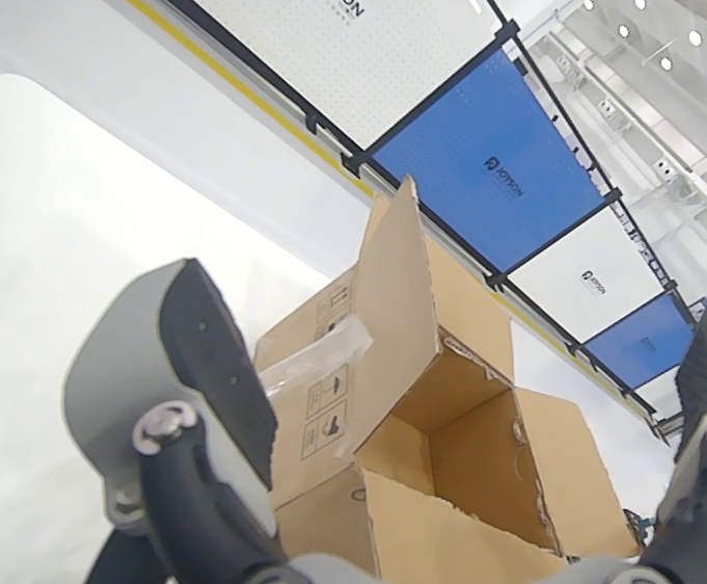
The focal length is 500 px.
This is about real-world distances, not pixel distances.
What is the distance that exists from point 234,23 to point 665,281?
3.596 meters

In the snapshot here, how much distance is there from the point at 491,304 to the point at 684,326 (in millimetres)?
4574

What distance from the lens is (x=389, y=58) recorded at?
7.921 feet

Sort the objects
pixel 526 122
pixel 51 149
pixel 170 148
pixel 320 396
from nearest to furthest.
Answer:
pixel 320 396 < pixel 51 149 < pixel 170 148 < pixel 526 122

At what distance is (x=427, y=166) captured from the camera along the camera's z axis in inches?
113.32

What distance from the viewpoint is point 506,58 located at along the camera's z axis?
243.3cm

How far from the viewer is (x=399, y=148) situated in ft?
9.123

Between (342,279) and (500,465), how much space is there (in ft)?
1.040

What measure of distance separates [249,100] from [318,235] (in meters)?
0.741

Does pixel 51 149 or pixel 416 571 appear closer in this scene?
pixel 416 571

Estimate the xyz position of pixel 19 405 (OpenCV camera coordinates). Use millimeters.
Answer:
(-236, 81, 401)

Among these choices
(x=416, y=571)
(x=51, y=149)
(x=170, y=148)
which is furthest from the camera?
(x=170, y=148)

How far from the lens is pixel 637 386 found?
4.901 metres

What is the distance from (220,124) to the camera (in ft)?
6.589

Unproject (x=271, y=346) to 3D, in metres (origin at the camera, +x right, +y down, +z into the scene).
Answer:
(-0.087, 0.059, 0.569)

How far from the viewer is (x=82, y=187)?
0.554 metres

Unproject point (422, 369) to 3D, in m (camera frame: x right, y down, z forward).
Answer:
(0.046, 0.052, 0.335)

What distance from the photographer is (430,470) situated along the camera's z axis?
2.266 feet

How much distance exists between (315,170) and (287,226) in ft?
2.025

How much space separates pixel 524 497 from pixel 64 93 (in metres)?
1.527

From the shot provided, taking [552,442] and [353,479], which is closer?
[353,479]

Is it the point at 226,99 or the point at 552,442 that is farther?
the point at 226,99

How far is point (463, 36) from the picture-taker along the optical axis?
92.44 inches
